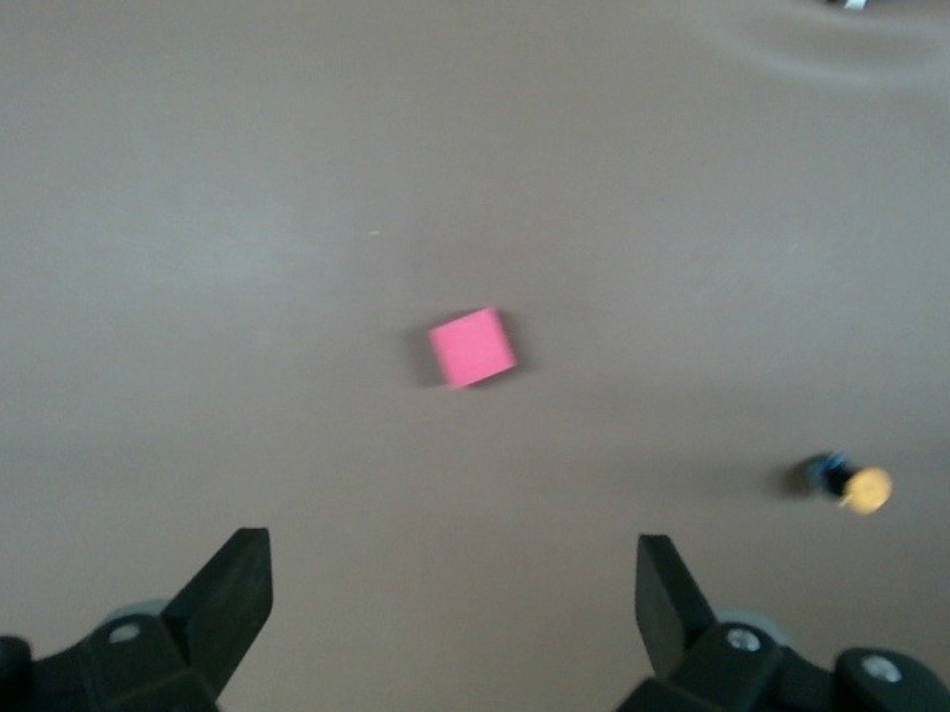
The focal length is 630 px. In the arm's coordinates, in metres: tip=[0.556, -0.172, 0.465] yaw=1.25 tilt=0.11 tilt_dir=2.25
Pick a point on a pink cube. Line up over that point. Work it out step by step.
Pink cube: pixel (473, 346)
Where the gripper would land: (458, 395)
Error right in the picture ≈ 0.015 m
Error up in the picture ≈ 0.050 m
Picture right, in the arm's axes = (cos(yaw), sin(yaw)) = (cos(1.25), sin(1.25)) = (0.315, 0.949)
Picture up, in the arm's axes = (-sin(yaw), cos(yaw)) = (-0.949, 0.315)
Move = error right × picture right + error up × picture up = 0.015 × (0.315, 0.949) + 0.050 × (-0.949, 0.315) = (-0.043, 0.030) m
New position = tip + move = (0.556, -0.172) + (-0.043, 0.030) = (0.513, -0.142) m
Distance to move = √((-0.043)² + 0.030²) = 0.052 m
Lined up before the move (within 0.02 m)? 0.052 ≥ 0.02, so no
